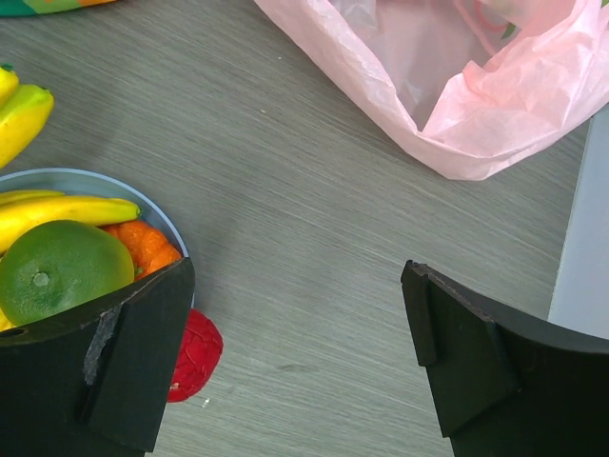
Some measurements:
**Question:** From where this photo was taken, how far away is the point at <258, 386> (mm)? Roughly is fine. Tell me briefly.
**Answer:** 342 millimetres, roughly.

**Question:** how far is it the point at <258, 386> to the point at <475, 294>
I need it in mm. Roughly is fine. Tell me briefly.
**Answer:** Best guess: 281 millimetres.

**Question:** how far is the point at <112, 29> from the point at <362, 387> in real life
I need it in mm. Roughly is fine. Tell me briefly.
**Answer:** Close to 419 millimetres.

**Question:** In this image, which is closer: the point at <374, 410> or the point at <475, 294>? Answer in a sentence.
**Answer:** I'd say the point at <475, 294>.

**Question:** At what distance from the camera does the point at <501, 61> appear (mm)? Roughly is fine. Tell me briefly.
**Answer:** Close to 318 millimetres.

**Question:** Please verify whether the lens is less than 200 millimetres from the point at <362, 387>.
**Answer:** No.

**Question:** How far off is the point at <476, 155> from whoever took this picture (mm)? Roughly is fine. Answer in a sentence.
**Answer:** The depth is 333 millimetres.

